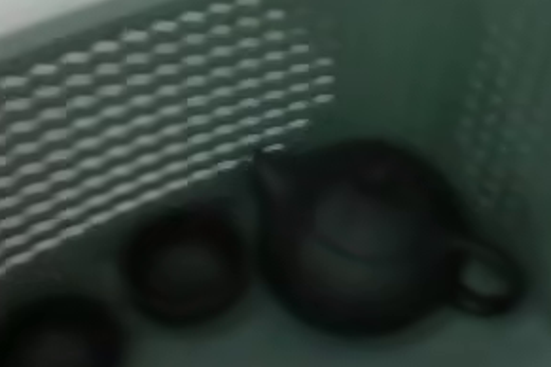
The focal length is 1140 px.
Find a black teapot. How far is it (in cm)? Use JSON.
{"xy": [368, 246], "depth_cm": 41.0}
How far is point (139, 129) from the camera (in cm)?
39.8
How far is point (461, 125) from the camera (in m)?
0.445
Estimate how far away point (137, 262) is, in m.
0.424
